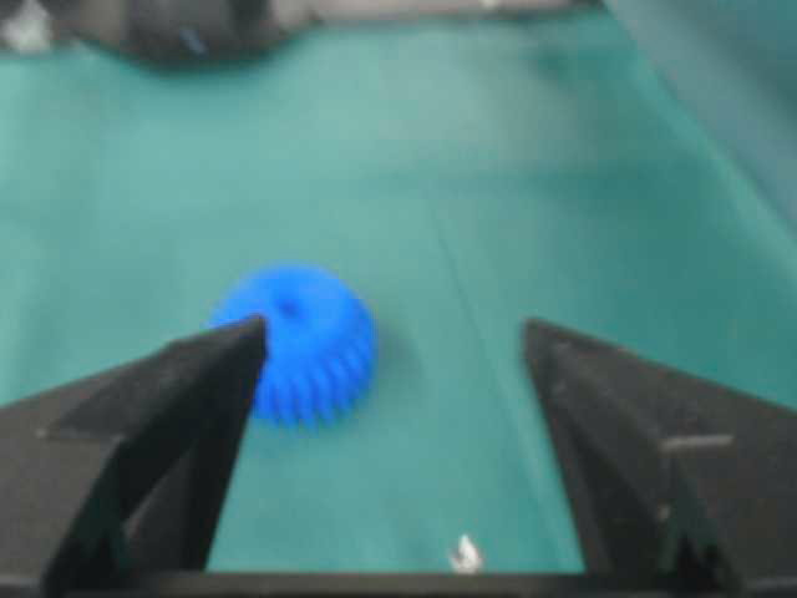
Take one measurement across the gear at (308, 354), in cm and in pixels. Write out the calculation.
Actual size ≈ 7.9 cm
Edges: (267, 269), (338, 416)
Size in the image = √((338 − 267)² + (416 − 269)²) = 163 px
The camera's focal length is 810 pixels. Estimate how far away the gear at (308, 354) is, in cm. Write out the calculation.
Depth = focal length × actual size / size in the image = 810 × 7.9 / 163 = 39.3 cm
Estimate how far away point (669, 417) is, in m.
0.101
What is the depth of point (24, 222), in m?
0.494
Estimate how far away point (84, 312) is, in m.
0.437
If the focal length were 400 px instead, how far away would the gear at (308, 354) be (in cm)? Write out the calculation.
Depth = focal length × actual size / size in the image = 400 × 7.9 / 163 = 19.4 cm
